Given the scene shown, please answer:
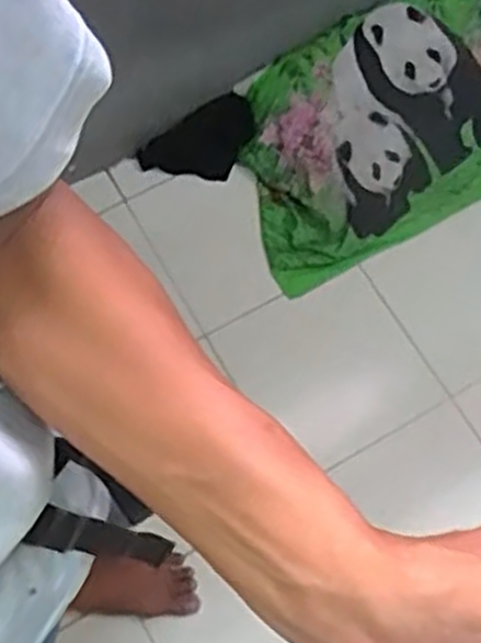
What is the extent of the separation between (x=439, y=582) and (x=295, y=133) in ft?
3.872

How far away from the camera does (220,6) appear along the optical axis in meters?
1.223

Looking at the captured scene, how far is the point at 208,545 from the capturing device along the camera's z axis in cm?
35.9

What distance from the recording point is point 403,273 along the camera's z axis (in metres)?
1.445

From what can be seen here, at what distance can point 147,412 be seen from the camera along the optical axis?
0.363 metres

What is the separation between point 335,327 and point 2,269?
3.591 ft

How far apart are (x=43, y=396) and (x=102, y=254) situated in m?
0.067

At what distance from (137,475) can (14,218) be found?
124 mm

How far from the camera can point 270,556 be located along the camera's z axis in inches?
13.39

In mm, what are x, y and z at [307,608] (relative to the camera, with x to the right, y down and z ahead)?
(26, 110, 334)

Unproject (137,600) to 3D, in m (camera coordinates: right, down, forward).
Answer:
(-0.147, 0.405, 1.282)

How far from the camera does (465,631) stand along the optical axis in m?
0.322

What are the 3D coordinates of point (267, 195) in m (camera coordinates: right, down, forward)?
(0.049, -0.217, 1.481)

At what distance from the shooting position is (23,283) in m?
0.384

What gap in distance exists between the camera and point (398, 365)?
4.632ft

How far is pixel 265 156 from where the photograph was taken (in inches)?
58.05
